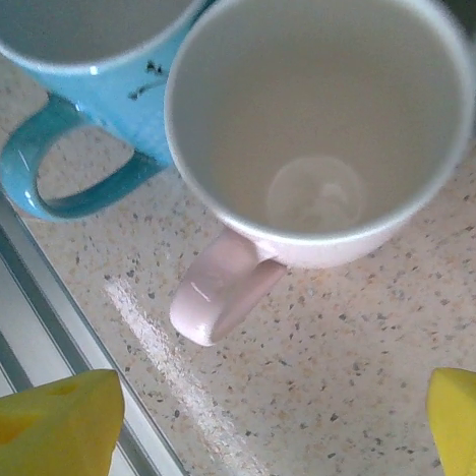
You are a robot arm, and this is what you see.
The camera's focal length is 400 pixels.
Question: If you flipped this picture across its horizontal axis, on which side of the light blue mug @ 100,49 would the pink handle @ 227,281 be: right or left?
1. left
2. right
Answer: 2. right

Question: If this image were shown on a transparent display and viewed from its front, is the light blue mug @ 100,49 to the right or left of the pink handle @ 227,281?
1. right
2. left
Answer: 2. left

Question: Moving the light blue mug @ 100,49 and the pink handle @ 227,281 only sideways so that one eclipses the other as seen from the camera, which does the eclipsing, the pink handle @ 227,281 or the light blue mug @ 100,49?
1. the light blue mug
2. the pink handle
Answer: 2. the pink handle

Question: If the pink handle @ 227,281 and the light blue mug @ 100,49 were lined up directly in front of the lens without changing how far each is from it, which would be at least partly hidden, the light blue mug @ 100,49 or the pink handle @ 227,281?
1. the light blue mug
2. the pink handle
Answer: 1. the light blue mug

